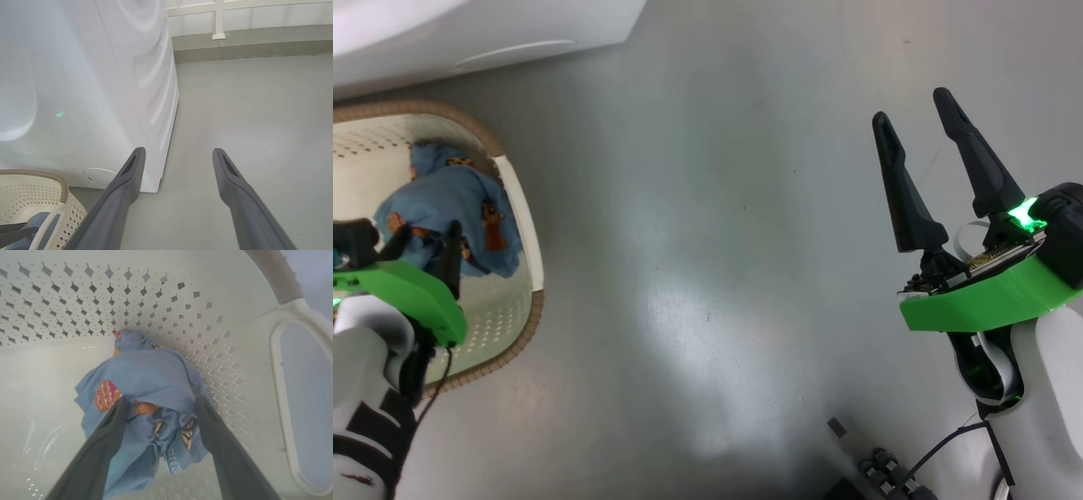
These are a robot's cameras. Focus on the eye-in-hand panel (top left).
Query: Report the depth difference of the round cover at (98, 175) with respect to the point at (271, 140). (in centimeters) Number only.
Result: -8.9
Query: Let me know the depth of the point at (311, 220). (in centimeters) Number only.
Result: 28.6
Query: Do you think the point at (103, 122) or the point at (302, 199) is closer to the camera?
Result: point at (103, 122)
